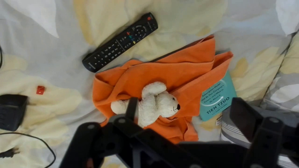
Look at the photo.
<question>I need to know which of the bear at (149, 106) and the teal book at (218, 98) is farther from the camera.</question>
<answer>It would be the teal book.</answer>
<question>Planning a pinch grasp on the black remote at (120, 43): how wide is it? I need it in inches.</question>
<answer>Something like 2 inches.</answer>
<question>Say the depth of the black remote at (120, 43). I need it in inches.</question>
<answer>Estimated at 17 inches.</answer>
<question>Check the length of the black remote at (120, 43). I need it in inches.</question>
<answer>That's around 9 inches.</answer>
